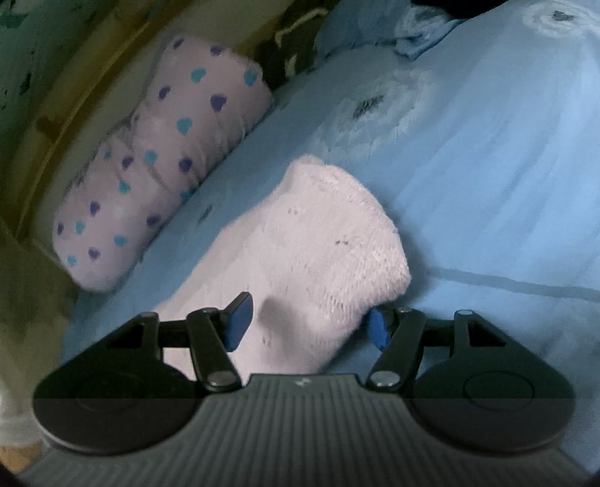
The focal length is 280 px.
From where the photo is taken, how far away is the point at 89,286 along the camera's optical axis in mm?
701

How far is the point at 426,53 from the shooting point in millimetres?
291

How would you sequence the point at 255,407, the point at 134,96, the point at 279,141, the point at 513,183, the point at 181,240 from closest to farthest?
the point at 255,407
the point at 513,183
the point at 279,141
the point at 181,240
the point at 134,96

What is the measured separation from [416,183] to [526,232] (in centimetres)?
8.6

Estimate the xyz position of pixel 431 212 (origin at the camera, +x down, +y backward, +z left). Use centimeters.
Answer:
(-1.2, -15.0, -7.4)

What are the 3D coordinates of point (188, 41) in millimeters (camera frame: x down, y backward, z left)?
(-540, -599, 328)

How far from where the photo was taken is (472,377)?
0.049 meters

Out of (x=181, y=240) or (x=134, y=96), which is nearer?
(x=181, y=240)

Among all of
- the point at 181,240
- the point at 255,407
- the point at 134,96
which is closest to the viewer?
the point at 255,407

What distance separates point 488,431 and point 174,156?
0.741 meters

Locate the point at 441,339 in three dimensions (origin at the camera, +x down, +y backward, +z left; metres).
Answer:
(0.036, -0.080, -0.046)

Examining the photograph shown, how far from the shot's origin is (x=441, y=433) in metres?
0.037

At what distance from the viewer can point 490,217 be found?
0.119 m

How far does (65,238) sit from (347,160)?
34.20 inches

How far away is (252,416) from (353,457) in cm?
2.1

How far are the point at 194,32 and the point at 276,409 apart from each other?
1.374 meters

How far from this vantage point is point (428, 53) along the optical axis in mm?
289

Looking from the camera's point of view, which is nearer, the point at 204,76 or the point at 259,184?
the point at 259,184

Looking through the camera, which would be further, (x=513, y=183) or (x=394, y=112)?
(x=394, y=112)

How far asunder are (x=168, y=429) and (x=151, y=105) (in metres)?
0.786

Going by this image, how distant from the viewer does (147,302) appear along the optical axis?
45.1cm

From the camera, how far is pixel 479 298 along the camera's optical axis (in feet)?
0.335

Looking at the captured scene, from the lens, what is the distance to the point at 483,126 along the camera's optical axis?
0.155 metres
